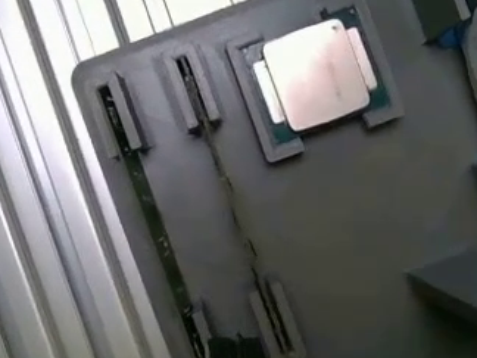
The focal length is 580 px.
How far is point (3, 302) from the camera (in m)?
0.282
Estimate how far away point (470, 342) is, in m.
0.265
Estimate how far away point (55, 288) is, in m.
0.280
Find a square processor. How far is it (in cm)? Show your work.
Pixel: (317, 64)
Edge pixels: (275, 90), (367, 56)
Span in the image = sqrt((367 - 275)**2 + (90 - 56)**2) = 98 px
True span ~ 4.3 cm
Distance from the camera = focal length * true span / span in the image = 580 * 4.3 / 98 = 25.4 cm
